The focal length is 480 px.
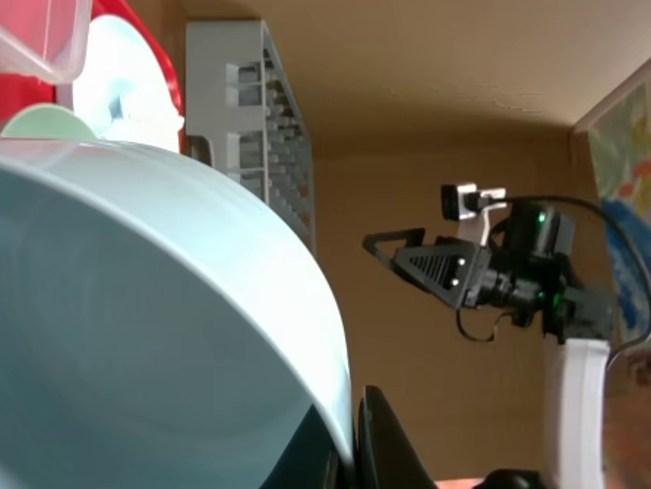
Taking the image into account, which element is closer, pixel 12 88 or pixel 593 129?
pixel 12 88

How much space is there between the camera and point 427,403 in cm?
106.2

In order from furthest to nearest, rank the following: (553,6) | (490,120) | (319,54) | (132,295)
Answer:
(490,120) → (319,54) → (553,6) → (132,295)

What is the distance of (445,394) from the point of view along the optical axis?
1062mm

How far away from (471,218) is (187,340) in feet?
1.38

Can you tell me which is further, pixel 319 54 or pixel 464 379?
pixel 464 379

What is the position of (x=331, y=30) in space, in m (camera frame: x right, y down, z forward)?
(0.009, -0.310, 0.682)

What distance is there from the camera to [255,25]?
0.63 metres

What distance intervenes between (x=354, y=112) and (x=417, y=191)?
28.9cm

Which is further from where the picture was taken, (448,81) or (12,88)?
(448,81)

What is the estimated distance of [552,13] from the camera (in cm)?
64.7

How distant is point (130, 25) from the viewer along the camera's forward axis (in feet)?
1.43

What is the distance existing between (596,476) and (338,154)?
846mm

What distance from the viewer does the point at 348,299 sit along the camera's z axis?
43.21 inches

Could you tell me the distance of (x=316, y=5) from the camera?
62.7cm

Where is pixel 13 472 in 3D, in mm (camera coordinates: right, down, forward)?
(-82, 60, 130)

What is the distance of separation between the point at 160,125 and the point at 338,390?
42.1 cm

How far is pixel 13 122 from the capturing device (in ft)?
0.86

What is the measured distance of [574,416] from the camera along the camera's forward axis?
1.633 ft

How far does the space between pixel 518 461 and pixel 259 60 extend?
989 mm

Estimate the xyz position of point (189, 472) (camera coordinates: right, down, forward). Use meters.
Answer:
(-0.039, 0.066, 0.140)

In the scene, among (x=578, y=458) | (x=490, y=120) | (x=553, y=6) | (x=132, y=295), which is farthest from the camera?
(x=490, y=120)

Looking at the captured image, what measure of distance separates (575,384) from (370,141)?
2.380 ft
